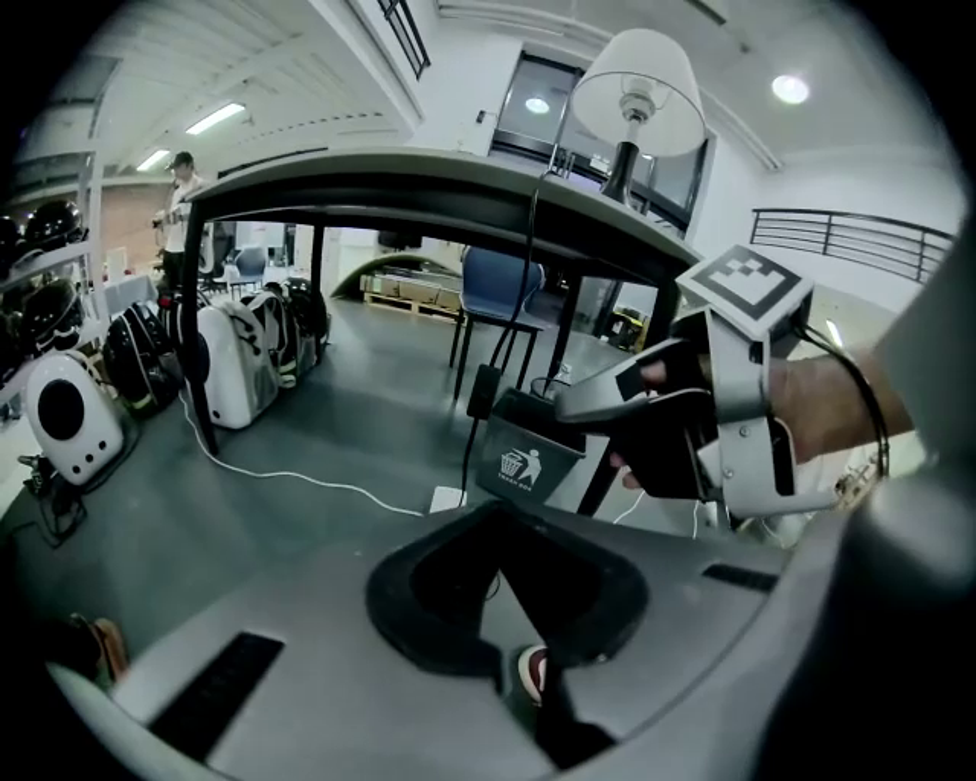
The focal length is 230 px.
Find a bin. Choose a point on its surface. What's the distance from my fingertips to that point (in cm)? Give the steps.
Where the fingertips would meet: at (507, 497), depth: about 11.0 cm
Bin: at (529, 452), depth: about 55.5 cm
Ahead = object depth - fingertip depth = 55.5 - 11.0 = 44.5 cm
Right of the fingertips: about 8.5 cm
Down from the fingertips: about 9.6 cm
Distance = sqrt(ahead^2 + right^2 + down^2) = sqrt(44.5^2 + 8.5^2 + 9.6^2) = 46.3 cm
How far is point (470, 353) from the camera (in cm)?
162.5
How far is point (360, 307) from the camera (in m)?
2.02
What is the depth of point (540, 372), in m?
1.67
